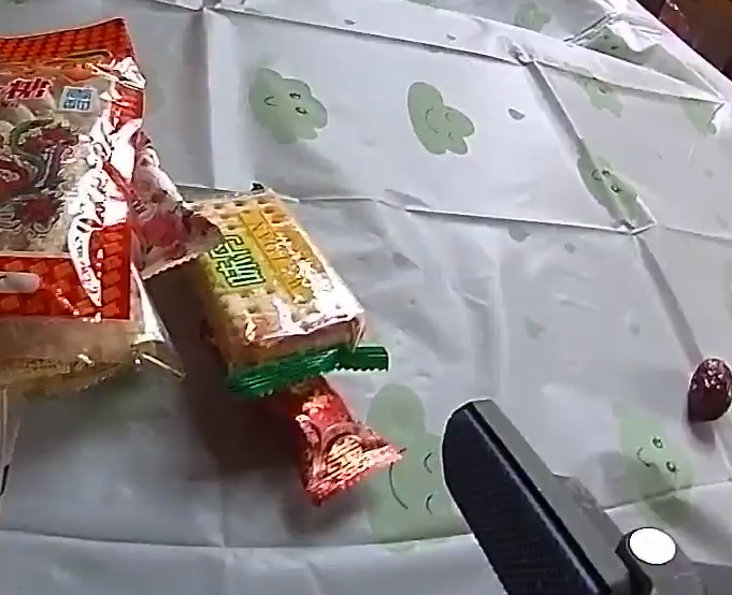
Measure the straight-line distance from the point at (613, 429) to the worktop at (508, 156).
Best guess: 18.2 cm.
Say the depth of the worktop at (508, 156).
It's 39.5 cm away.
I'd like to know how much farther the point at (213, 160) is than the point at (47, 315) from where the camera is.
by 12.8 cm
